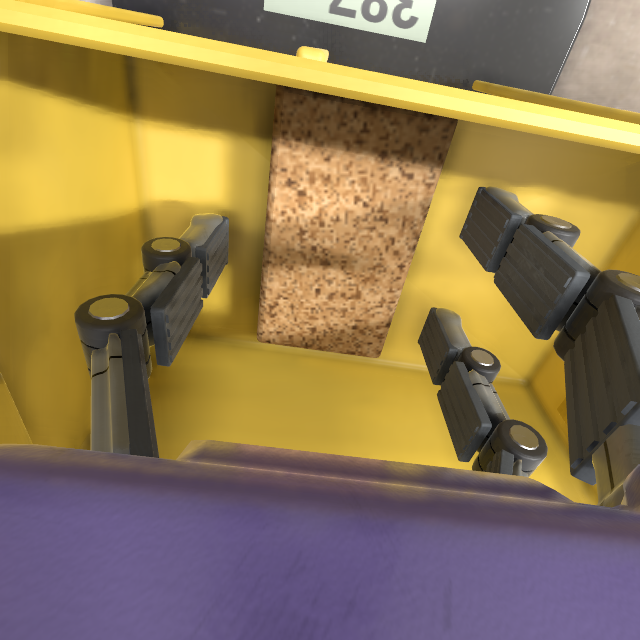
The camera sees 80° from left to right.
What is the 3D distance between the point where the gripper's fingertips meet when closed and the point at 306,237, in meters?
0.021

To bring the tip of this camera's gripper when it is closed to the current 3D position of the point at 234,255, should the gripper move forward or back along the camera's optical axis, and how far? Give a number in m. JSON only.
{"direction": "forward", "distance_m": 0.043}

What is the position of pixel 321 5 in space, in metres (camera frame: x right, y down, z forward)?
(0.001, -0.112, 0.135)

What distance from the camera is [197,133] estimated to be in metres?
0.157

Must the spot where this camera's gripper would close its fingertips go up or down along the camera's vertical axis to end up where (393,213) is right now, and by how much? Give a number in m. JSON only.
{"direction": "up", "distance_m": 0.023}

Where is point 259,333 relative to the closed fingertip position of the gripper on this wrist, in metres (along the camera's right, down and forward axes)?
(-0.036, 0.024, 0.035)

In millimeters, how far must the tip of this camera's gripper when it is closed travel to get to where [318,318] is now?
34

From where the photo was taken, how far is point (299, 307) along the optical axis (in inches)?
6.72

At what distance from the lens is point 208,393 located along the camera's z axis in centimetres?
18.8

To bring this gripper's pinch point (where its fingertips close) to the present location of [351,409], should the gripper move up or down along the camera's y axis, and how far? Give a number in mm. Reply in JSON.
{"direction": "down", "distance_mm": 64}

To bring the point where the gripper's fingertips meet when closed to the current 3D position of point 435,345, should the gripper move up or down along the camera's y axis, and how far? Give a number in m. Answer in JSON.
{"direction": "down", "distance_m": 0.028}

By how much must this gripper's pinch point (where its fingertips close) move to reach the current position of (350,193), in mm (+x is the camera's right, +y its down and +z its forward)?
(4, -29, -5)

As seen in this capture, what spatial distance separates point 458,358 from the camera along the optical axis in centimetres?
14.8

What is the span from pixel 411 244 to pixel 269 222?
0.187 ft

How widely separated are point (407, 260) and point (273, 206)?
58 mm

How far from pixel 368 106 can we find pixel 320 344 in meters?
0.102

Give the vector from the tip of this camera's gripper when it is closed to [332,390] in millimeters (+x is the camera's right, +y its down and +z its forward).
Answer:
(-1, 55, 57)

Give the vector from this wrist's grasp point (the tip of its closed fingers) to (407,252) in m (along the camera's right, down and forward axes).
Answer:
(0.028, -0.010, 0.008)

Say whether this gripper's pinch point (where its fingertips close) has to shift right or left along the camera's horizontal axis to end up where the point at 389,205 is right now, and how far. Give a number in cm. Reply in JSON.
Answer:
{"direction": "right", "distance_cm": 1.9}

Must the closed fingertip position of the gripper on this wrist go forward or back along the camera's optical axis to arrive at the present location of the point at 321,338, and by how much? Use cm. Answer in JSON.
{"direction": "forward", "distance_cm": 3.5}
